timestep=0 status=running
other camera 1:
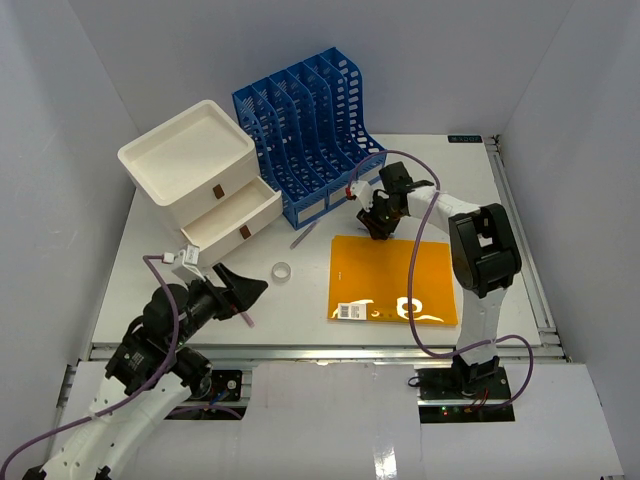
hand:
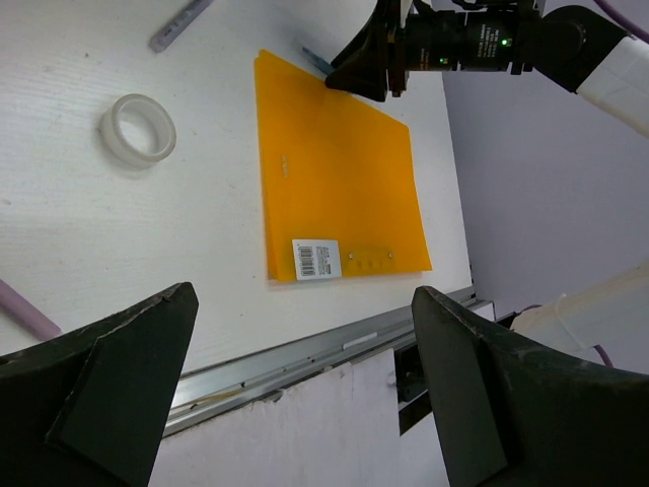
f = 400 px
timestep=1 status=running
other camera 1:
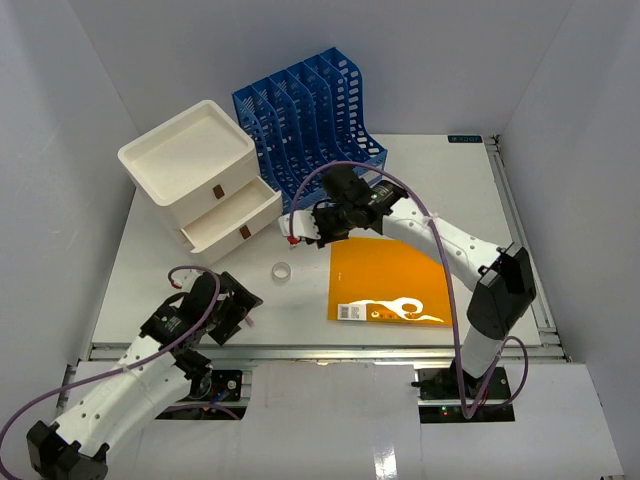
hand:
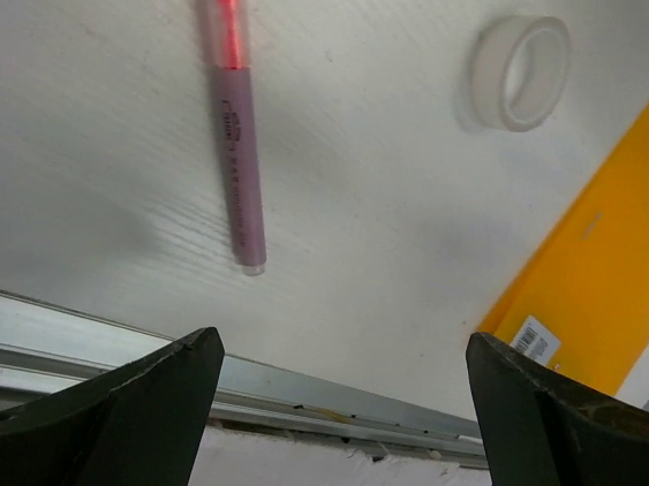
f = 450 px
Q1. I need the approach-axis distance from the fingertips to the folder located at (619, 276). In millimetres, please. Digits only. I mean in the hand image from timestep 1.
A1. 179

